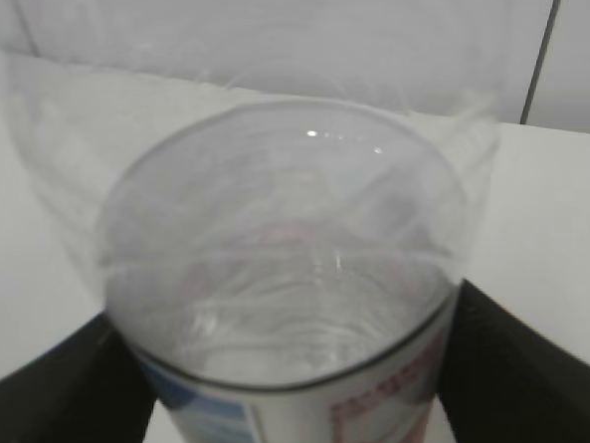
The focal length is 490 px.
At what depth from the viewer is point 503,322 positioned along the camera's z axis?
0.090 meters

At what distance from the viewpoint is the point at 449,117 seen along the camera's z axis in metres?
0.313

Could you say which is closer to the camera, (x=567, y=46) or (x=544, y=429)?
(x=544, y=429)

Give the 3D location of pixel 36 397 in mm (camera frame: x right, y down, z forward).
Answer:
(-37, 25, 72)

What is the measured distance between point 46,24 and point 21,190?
177 millimetres

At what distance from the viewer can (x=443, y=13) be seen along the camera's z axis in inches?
11.43

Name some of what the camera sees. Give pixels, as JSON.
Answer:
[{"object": "bottle", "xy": [280, 307]}]

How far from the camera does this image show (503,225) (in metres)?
0.243

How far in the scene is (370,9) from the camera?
304 millimetres

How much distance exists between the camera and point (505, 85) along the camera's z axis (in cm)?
30.2

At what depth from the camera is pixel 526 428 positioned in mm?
79

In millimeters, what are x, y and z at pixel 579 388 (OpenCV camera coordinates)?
(41, 24, 72)

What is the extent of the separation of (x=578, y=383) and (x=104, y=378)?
74 mm

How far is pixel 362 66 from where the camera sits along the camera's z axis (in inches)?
12.64

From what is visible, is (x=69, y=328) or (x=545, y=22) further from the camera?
(x=545, y=22)

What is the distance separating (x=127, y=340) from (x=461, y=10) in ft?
0.905

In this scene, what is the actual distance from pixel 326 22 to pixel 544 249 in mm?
193

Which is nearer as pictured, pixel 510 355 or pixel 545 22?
pixel 510 355
